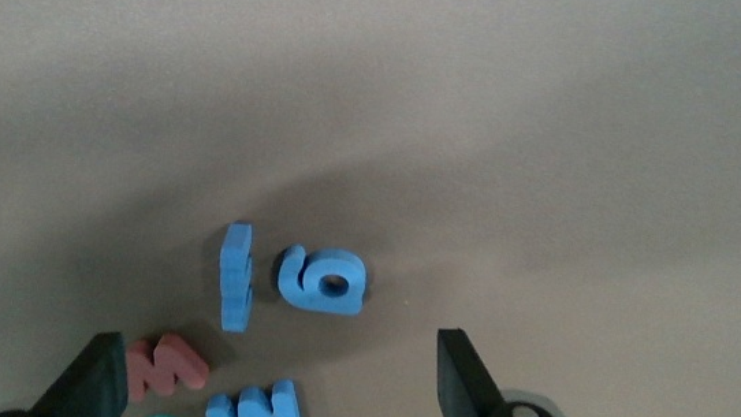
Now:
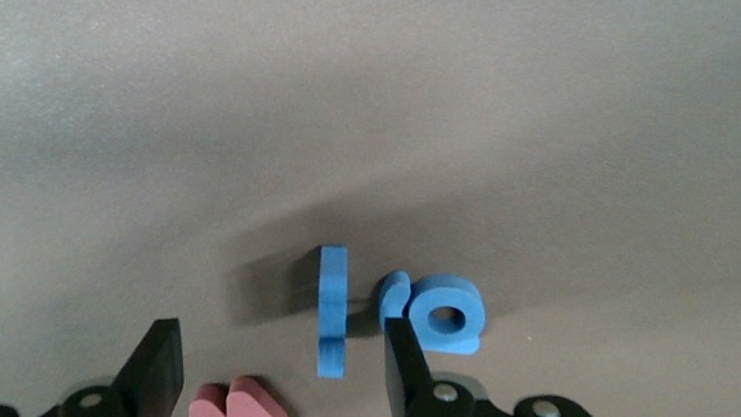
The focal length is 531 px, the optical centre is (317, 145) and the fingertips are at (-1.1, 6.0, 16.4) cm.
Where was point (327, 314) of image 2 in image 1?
[229, 279]
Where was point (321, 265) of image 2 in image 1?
[226, 239]
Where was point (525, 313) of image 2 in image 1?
[404, 281]
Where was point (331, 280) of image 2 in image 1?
[234, 252]
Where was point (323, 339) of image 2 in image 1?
[225, 300]
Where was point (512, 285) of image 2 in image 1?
[396, 257]
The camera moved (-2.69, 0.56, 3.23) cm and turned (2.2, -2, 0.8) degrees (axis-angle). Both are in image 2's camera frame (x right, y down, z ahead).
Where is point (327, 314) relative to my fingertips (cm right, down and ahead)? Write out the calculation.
In image 1: (229, 279)
Lens distortion: small
Without the rotation = (229, 279) rotated by (-2.2, 2, -0.8) degrees = (249, 301)
Parallax in x = 249 - 327 = -78 px
Pixels from centre = 249 - 317 = -68 px
Depth = (focal length * move right - pixels from centre * move ahead) / parallax = (531 * (-2.69) - (-68) * 3.23) / (-78) = (-1428.39 - (-219.64)) / (-78) = -1208.75 / (-78) = 15.5 cm
Right of the camera = (x - centre x) * depth / focal length = (327 - 317) * 15.5 / 531 = 0.3 cm
Down from the camera = (y - centre y) * depth / focal length = (314 - 145) * 15.5 / 531 = 4.9 cm
From the fingertips = (right, down, depth) - fingertips = (0.3, 4.9, 15.5) - (-1.1, 6.0, 16.4) = (1.4, -1.1, -0.9) cm
Is that point where the fingertips would close? maybe
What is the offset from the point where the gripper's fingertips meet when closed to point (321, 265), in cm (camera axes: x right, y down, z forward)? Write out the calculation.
In image 1: (226, 239)
Lens distortion: small
Without the rotation = (226, 239) rotated by (-2.2, 2, -0.8) degrees = (246, 261)
Parallax in x = 246 - 321 = -75 px
Pixels from centre = 246 - 317 = -71 px
Depth = (focal length * move right - pixels from centre * move ahead) / parallax = (531 * (-2.69) - (-71) * 3.23) / (-75) = (-1428.39 - (-229.33)) / (-75) = -1199.06 / (-75) = 16.0 cm
Right of the camera = (x - centre x) * depth / focal length = (321 - 317) * 16.0 / 531 = 0.1 cm
Down from the camera = (y - centre y) * depth / focal length = (265 - 145) * 16.0 / 531 = 3.6 cm
From the fingertips = (right, down, depth) - fingertips = (0.1, 3.6, 16.0) - (-1.1, 6.0, 16.4) = (1.2, -2.4, -0.4) cm
Is that point where the fingertips would close? no
